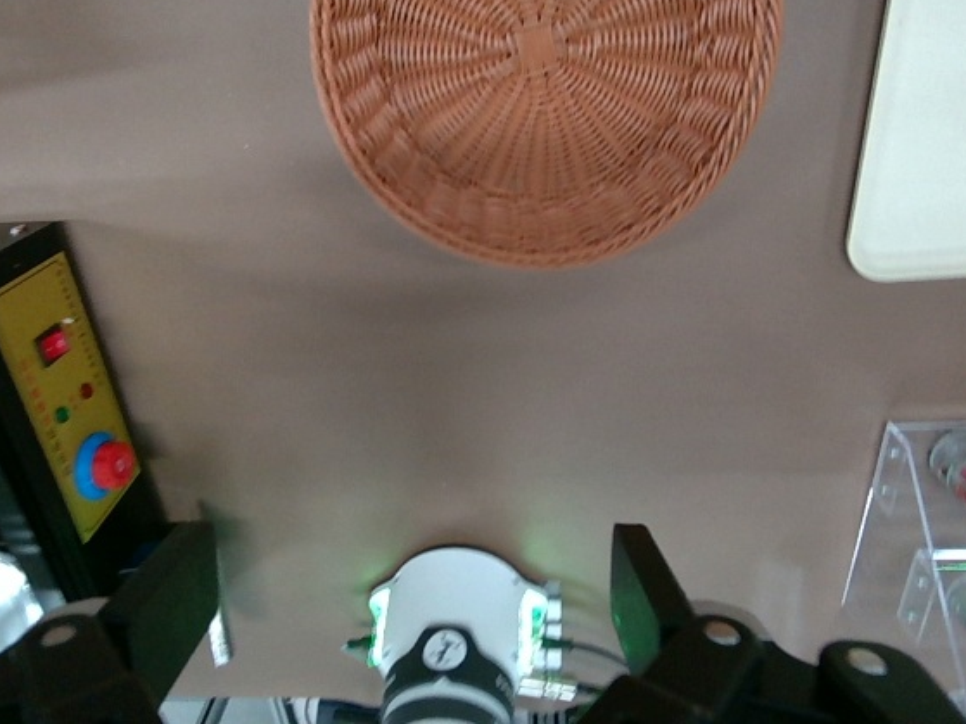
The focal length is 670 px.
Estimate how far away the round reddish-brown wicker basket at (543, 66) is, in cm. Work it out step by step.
Physical span ≈ 28.7 cm
Edge pixels: (318, 81), (768, 81)
Span in the image = 768 - 318 = 450 px
Depth = focal length * physical span / span in the image = 670 * 28.7 / 450 = 42.7 cm
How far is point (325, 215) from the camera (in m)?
0.539
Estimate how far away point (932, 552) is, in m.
0.605
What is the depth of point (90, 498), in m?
0.572
